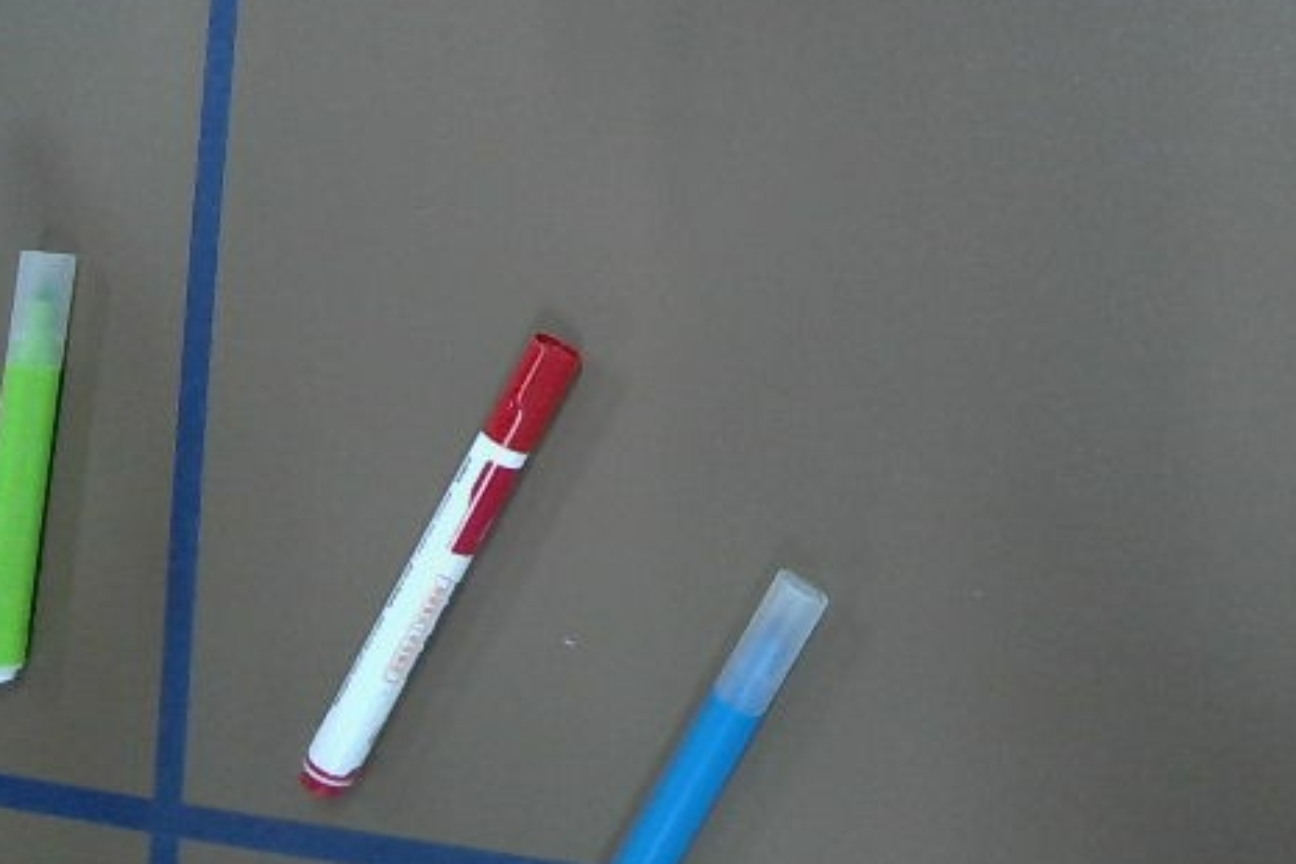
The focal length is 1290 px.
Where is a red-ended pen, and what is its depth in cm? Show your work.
Pixel: (544, 374)
Edge pixels: (315, 789), (562, 340)
Apparent size = √((562 − 315)² + (789 − 340)²) = 512 px
Physical size ≈ 14.4 cm
Depth = focal length × physical size / apparent size = 1290 × 14.4 / 512 = 36.3 cm
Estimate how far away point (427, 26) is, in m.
0.386
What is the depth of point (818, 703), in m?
0.343
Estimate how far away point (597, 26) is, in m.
0.373
